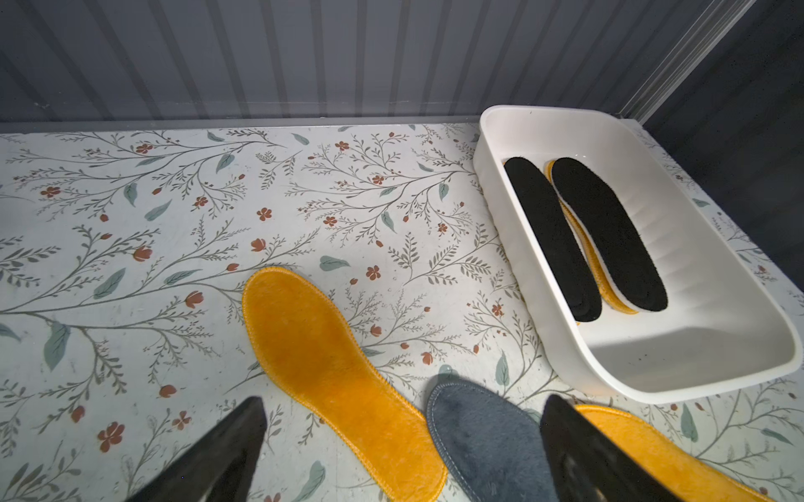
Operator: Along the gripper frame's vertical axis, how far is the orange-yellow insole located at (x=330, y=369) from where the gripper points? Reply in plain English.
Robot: Move 4.4 inches down.
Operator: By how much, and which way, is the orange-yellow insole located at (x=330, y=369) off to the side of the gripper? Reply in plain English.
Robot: Maybe 2.5 inches to the left.
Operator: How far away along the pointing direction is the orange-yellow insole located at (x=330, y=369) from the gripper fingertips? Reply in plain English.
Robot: 4.6 inches along the approach axis.
